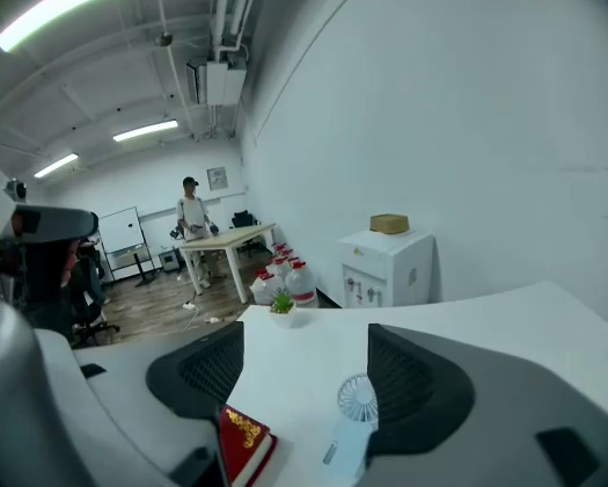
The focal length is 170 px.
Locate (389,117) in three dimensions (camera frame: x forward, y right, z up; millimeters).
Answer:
(618, 375, 548)

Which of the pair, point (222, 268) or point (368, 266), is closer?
point (368, 266)

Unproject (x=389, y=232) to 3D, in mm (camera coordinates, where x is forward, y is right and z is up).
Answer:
(607, 316, 39)

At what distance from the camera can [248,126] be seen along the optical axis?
2783 millimetres

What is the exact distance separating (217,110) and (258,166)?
5.254 feet

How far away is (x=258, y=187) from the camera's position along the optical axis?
3123mm

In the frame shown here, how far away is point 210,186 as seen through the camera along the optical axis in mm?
4082

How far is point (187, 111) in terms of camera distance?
227.0 centimetres

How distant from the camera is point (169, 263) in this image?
143.69 inches

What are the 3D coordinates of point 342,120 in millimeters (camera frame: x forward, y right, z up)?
(870, 221, 711)

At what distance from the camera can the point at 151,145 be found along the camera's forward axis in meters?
3.145

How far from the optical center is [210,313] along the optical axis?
1.849 m

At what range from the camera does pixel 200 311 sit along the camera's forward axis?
1.911 meters

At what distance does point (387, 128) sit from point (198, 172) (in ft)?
15.162

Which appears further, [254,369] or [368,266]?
[368,266]

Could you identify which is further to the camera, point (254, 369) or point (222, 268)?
point (222, 268)

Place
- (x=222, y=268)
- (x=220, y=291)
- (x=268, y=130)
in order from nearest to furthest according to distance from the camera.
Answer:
(x=268, y=130), (x=220, y=291), (x=222, y=268)

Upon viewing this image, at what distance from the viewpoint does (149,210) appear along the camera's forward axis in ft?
11.630

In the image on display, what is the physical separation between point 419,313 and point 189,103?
4.055 m

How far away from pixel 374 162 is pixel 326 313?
73.9 centimetres

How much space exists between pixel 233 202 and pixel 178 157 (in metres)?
1.844

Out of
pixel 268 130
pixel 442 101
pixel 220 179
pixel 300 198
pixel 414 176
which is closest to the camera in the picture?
pixel 442 101

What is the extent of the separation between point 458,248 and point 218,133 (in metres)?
5.177
